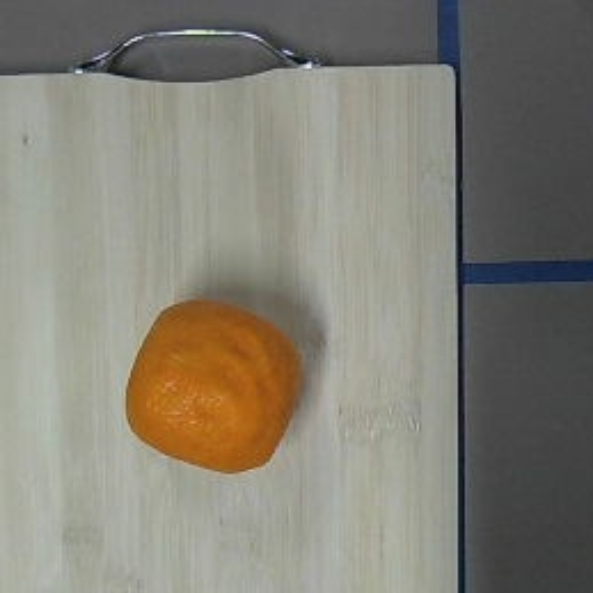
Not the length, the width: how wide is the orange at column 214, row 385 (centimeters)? around 7.0 cm
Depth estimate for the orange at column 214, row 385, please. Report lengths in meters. around 0.430 m
